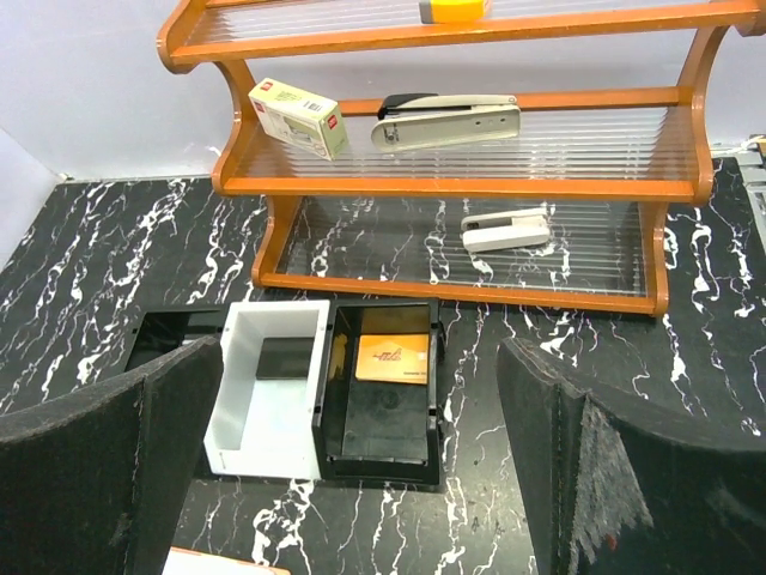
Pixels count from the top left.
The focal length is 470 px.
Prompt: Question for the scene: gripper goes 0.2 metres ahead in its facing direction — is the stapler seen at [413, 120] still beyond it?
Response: yes

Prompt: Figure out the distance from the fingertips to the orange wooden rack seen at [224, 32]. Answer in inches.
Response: That's about 16.7 inches.

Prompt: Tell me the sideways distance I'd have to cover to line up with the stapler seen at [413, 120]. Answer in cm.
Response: It comes to 4.5 centimetres to the right.

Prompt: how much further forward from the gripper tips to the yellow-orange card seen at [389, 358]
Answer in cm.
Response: 20.5 centimetres from the fingertips.

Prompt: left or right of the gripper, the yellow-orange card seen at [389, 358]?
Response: right

